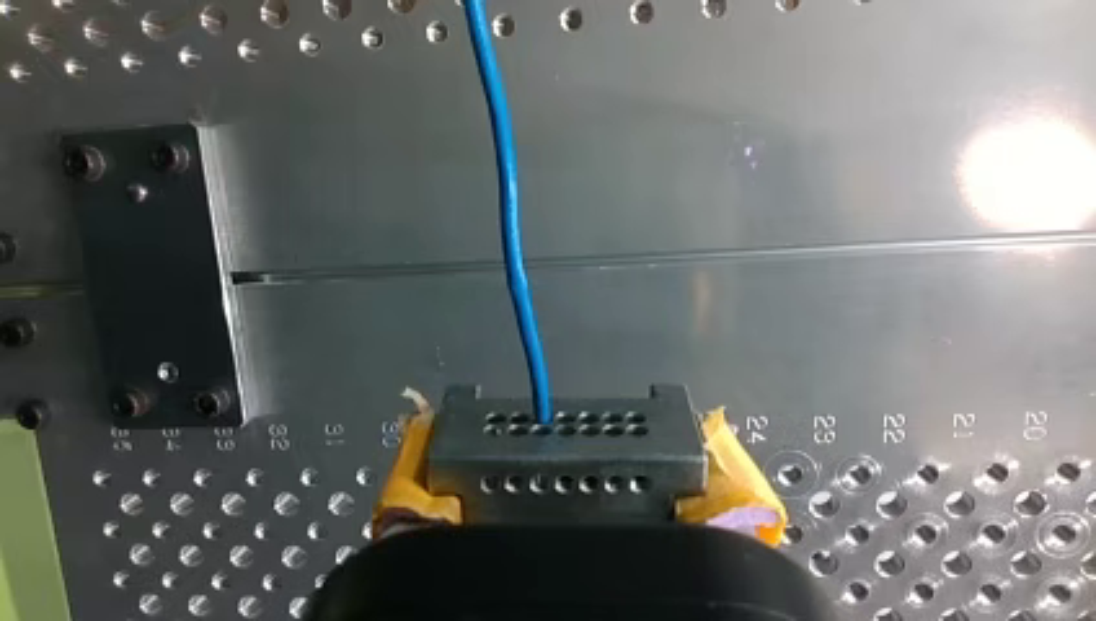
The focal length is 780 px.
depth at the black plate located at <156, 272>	257 mm
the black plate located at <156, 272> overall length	98 mm
